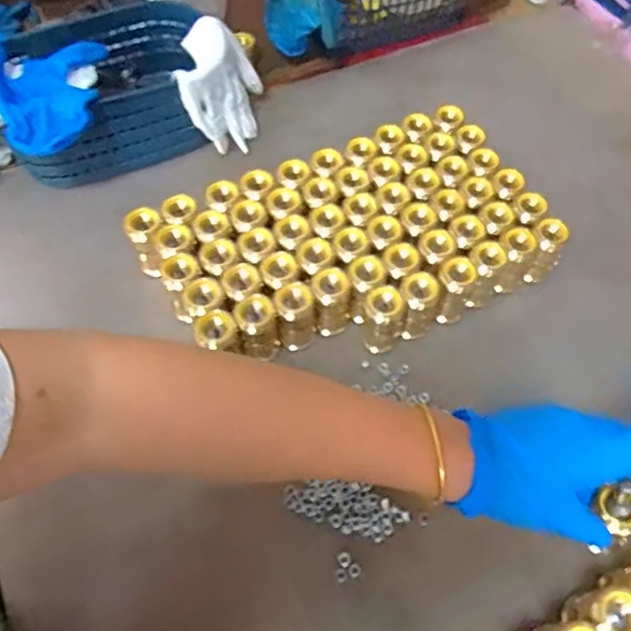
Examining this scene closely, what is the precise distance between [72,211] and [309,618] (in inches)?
17.54

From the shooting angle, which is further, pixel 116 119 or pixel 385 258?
pixel 116 119

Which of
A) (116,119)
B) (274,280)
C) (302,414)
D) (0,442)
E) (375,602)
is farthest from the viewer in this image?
(116,119)

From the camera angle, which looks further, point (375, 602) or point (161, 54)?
point (161, 54)

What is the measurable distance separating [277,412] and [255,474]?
38mm

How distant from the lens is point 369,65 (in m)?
0.683

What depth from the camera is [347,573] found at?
416mm

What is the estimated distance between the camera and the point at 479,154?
1.752 feet

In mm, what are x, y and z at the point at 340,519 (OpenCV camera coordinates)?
(20, 148, 436)

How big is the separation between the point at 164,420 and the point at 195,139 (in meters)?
0.393

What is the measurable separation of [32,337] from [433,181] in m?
0.356

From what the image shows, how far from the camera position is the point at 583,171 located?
2.088 feet

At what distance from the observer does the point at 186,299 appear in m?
0.472

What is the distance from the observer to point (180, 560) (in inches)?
16.90

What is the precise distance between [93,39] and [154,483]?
45.3cm

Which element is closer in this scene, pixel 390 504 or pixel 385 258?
pixel 390 504

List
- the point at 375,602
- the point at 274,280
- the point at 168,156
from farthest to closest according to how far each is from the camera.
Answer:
the point at 168,156 → the point at 274,280 → the point at 375,602

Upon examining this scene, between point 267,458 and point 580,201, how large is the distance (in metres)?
0.487

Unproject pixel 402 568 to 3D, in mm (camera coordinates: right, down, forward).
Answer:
(62, 178, 419)

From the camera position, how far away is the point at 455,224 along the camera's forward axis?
0.504 metres

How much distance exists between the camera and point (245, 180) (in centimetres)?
52.6

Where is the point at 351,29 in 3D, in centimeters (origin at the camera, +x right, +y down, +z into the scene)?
(4.1, -32.0, 64.3)

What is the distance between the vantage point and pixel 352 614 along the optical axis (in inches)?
16.44
